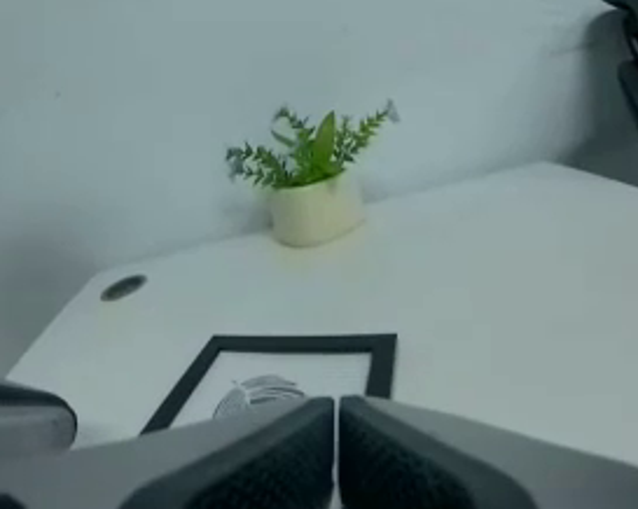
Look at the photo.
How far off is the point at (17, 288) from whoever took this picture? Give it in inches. 21.3 inches
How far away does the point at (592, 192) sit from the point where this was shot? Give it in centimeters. 42.1 centimeters
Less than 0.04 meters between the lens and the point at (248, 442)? no
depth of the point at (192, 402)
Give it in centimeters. 23.4 centimeters
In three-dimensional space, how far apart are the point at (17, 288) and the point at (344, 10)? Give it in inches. 29.2 inches
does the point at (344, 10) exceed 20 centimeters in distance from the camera yes
